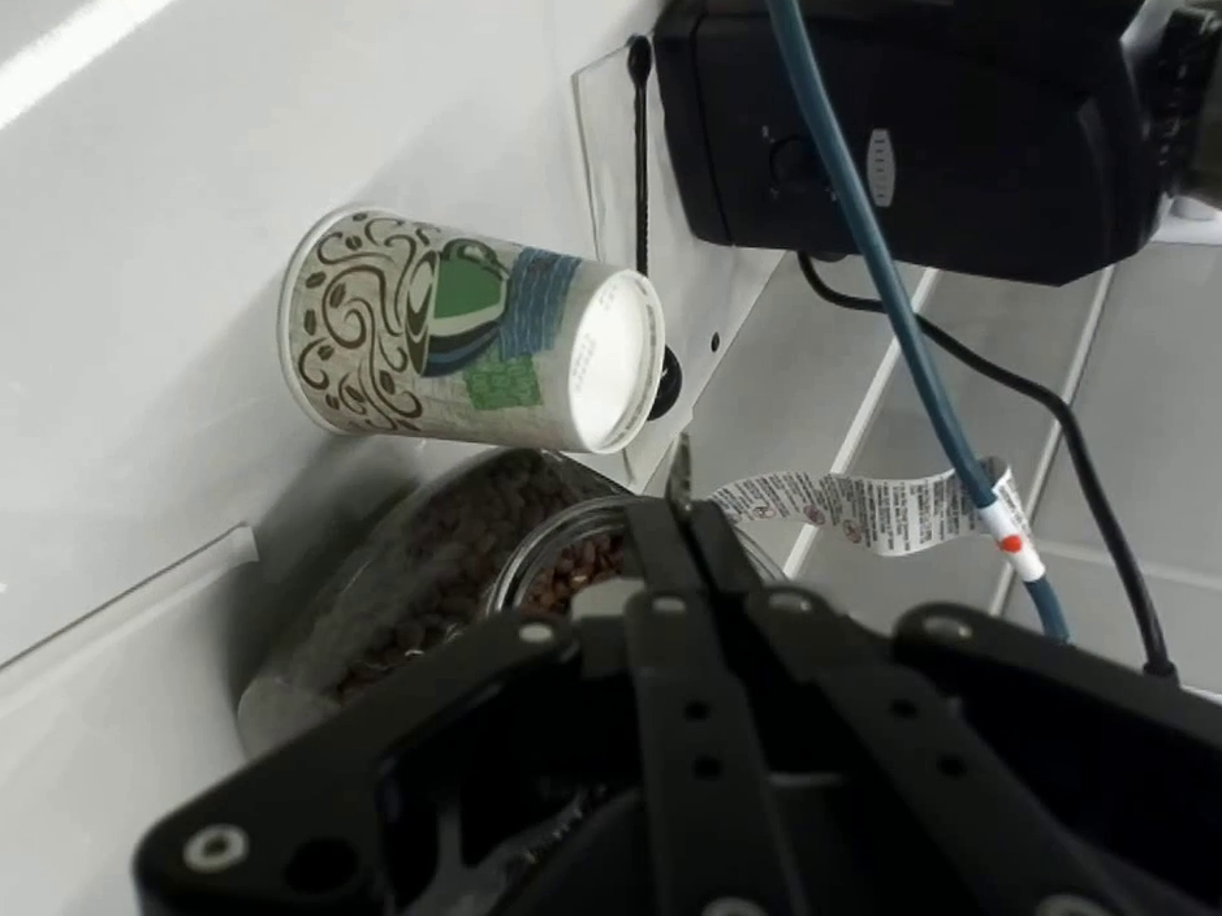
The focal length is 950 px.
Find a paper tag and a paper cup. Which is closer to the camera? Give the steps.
Paper tag: at (894, 517), depth ≈ 41.2 cm
Paper cup: at (461, 335), depth ≈ 30.7 cm
Depths: 30.7 < 41.2
Closer to the camera: paper cup
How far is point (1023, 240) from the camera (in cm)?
46.7
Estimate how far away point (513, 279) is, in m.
0.305
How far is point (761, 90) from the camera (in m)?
0.477
